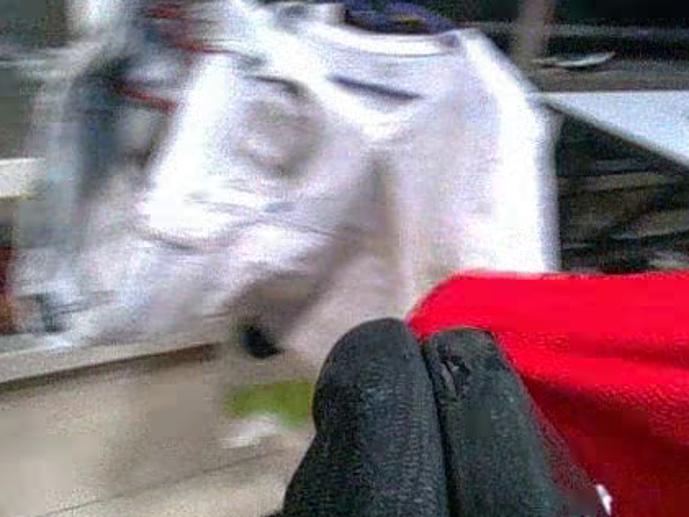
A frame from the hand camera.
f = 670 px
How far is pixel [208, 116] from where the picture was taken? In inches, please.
21.6 inches
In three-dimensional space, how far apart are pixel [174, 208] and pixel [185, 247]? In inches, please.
1.3 inches
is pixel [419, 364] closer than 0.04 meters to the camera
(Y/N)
N
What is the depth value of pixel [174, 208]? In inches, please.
21.3 inches
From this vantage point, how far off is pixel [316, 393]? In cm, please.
7.7 centimeters
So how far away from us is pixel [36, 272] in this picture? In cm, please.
58.3 centimeters
